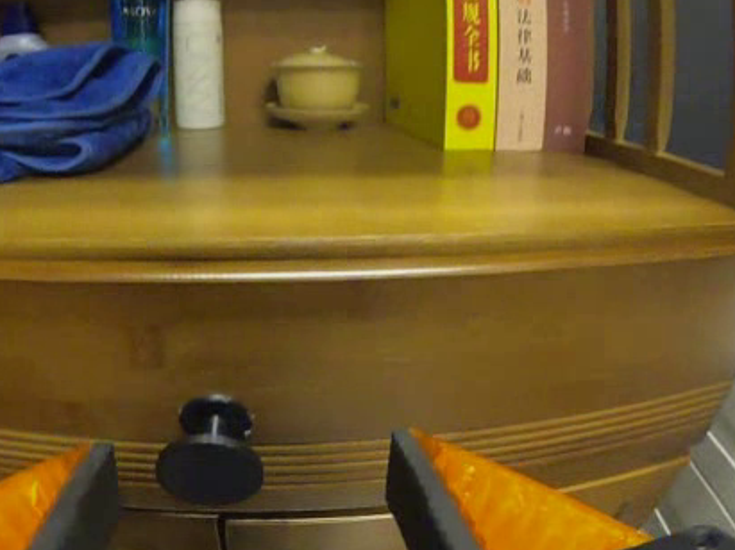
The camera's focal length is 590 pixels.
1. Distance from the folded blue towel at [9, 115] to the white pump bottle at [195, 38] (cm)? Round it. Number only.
26
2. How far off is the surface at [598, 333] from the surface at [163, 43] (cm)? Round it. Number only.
47
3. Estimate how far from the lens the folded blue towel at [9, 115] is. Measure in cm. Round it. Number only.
30
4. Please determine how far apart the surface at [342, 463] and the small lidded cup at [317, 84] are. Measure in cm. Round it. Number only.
38
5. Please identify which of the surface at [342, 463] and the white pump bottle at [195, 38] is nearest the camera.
surface at [342, 463]
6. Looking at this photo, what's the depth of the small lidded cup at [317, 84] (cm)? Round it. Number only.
50
